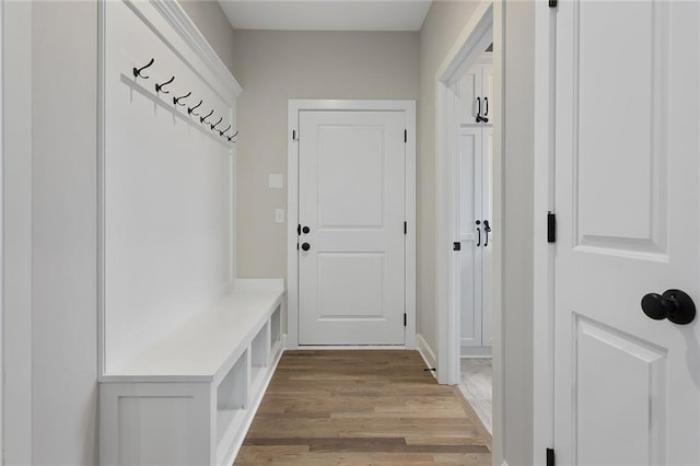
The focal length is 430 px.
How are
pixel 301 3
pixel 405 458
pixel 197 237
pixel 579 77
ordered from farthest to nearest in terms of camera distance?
pixel 301 3, pixel 197 237, pixel 405 458, pixel 579 77

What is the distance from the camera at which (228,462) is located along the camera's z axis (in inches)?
71.8

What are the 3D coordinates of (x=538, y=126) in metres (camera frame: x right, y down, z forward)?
(0.60, -0.34, 1.36)

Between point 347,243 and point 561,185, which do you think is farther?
point 347,243

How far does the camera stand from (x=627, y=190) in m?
1.01

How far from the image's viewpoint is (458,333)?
2.77m

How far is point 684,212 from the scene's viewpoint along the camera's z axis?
0.86 m

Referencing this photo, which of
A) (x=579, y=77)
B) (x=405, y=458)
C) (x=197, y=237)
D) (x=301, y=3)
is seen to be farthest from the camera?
(x=301, y=3)

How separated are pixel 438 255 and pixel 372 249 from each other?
0.84 metres

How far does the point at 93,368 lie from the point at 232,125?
233cm

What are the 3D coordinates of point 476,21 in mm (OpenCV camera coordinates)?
(592, -991, 2004)

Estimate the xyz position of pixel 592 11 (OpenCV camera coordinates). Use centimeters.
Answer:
(64, -58, 113)

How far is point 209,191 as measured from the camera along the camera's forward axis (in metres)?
2.84

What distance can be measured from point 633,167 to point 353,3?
2.65m

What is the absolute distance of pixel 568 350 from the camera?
125 cm

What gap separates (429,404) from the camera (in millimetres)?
2484

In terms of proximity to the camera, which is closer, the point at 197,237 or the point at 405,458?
the point at 405,458

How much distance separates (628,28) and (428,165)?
2212 millimetres

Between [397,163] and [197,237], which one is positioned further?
[397,163]

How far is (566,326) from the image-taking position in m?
1.26

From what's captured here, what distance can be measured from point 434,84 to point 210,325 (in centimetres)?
212

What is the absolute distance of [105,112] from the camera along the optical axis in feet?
5.02

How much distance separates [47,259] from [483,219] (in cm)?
282
